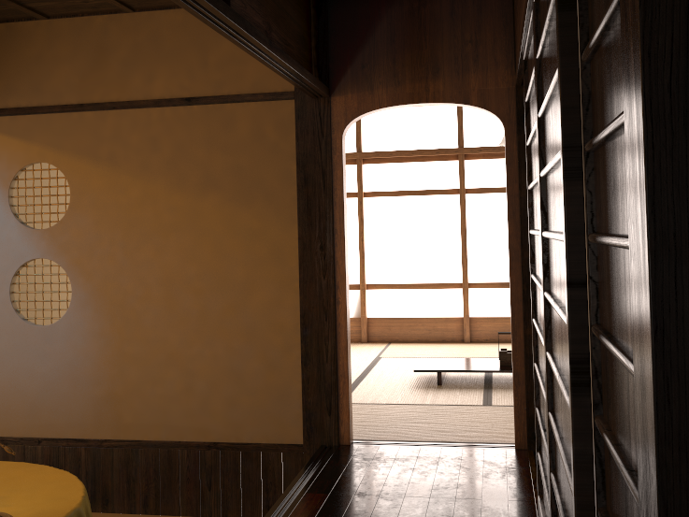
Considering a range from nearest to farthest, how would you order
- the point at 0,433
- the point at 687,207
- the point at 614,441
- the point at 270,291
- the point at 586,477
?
the point at 687,207 < the point at 614,441 < the point at 586,477 < the point at 270,291 < the point at 0,433

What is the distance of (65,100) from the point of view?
16.6ft

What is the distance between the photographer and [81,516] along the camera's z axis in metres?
3.08

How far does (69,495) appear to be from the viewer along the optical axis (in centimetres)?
319

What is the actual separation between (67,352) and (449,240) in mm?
8581

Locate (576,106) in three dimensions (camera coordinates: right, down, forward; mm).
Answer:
(499, -328, 1772)

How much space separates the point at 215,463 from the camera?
4960 mm

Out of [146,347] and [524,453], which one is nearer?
[524,453]

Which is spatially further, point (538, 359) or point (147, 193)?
point (147, 193)

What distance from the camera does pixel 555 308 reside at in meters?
2.19

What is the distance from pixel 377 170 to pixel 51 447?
28.5 feet

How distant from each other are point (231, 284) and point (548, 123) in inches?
111

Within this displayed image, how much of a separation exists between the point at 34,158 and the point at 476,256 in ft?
28.8

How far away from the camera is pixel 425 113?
13064mm

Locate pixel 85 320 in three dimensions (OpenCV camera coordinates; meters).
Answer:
(-1.58, 0.38, 5.08)

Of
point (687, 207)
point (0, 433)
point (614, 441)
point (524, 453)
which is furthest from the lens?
point (0, 433)

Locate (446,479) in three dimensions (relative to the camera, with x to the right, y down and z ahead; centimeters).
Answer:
(50, 108, 415)

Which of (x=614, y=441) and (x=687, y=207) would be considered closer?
(x=687, y=207)

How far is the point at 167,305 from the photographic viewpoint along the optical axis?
499 centimetres

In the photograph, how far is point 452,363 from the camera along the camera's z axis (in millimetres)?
6857

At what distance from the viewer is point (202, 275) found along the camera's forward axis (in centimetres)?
494

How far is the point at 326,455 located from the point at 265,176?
1.62 metres

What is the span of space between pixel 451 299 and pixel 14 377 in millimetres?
8615
